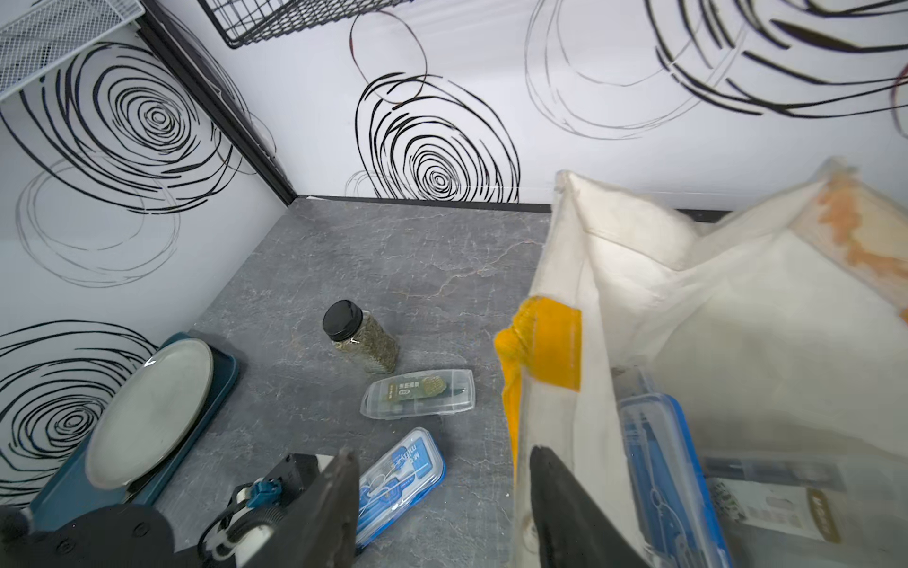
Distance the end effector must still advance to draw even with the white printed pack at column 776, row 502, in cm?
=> 4.7 centimeters
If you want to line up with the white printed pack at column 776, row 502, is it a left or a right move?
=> right
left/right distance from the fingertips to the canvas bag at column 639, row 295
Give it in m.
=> right 0.114 meters
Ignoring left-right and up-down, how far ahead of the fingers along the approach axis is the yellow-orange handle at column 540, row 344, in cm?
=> 6.1 centimeters
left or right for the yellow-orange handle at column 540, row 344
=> right
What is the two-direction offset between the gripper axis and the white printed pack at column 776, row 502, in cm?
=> right 18.5 centimeters / down 9.4 centimeters
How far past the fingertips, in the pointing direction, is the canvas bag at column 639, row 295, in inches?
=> 4.1 inches
